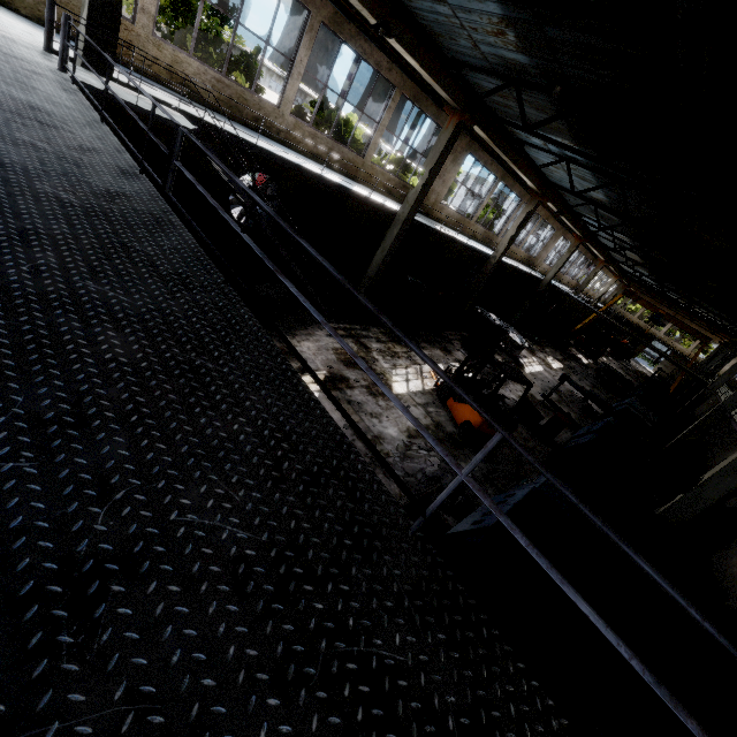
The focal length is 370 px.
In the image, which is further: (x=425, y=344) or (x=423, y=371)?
(x=425, y=344)

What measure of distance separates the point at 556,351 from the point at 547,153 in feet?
53.3

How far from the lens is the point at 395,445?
364 inches

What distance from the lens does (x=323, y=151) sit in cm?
1363

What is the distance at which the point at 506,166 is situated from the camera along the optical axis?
20.7 metres

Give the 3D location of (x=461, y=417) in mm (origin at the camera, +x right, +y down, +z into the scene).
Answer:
(2830, 1494, 11250)

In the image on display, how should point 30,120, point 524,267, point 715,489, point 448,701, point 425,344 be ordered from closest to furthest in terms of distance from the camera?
1. point 448,701
2. point 30,120
3. point 715,489
4. point 425,344
5. point 524,267

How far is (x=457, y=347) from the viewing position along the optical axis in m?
18.1

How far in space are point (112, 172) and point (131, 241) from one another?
4.63ft

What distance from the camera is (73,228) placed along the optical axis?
2.31m

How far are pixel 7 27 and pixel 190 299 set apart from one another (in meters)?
8.16

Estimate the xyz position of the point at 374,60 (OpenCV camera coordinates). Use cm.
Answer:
(22, -1054, 1261)

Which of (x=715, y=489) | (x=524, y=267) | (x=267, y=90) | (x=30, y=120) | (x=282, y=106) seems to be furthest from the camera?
(x=267, y=90)

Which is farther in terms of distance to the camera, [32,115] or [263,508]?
[32,115]

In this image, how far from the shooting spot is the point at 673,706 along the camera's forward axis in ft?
3.57

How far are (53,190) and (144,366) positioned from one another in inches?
75.3

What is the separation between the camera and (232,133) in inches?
361

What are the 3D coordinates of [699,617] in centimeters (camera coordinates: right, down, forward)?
(94, 71, 104)

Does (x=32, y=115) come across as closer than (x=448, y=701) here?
No

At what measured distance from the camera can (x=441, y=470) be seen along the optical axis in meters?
8.59

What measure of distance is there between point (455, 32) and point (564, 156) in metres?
9.01

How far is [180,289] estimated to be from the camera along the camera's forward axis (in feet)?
7.73

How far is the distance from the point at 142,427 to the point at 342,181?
44.0ft
